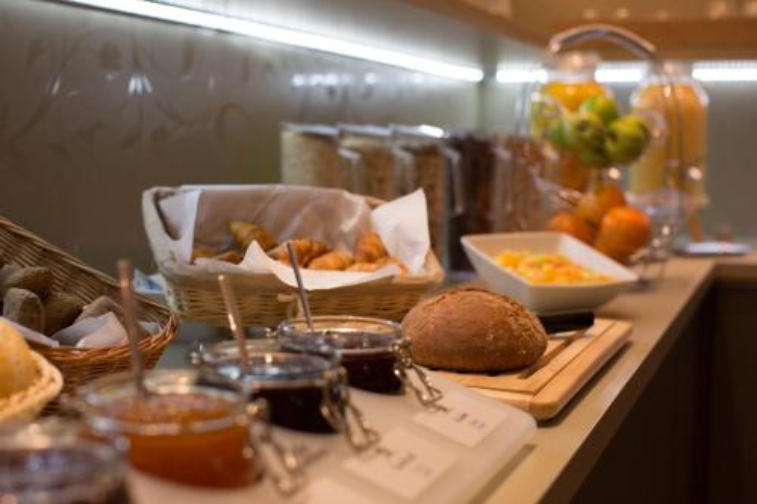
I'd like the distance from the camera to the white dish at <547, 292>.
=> Roughly 100.5 in
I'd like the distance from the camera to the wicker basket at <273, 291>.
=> Roughly 86.3 in
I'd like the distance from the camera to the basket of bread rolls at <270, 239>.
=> Roughly 93.7 in
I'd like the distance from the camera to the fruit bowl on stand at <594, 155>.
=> Roughly 120.6 in
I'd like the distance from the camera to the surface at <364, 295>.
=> Roughly 87.9 in
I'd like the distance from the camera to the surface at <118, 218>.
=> Roughly 99.5 in
